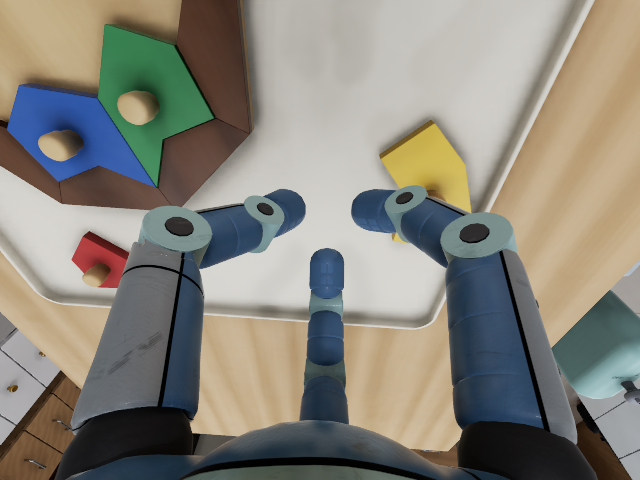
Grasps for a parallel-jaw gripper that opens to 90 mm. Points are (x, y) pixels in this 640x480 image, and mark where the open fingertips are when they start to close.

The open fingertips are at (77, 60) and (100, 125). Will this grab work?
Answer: No

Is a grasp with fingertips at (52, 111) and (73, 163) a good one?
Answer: Yes

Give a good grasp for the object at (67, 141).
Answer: [[39, 109], [95, 167]]

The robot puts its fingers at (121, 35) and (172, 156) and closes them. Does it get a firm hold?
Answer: Yes

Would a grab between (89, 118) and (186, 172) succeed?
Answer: No

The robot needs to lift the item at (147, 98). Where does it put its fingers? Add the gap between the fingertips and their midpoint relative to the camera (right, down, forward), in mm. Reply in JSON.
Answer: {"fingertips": [[117, 65], [169, 136]], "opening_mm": 38, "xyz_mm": [-94, -73, 150]}

